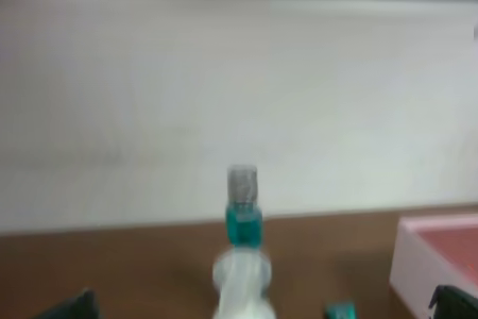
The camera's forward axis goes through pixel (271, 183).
<question>What are the components, in mm, of the vector that starts at the fingertips and ends at the toothpaste tube? Use camera axes x forward, y left, z up.</question>
<answer>(294, -81, -115)</answer>
<question>Locate the bottle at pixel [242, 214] in 3D relative to the camera. Output x, y, z in mm, where the axes are x forward, y left, z up.</question>
<answer>(351, 29, -31)</answer>
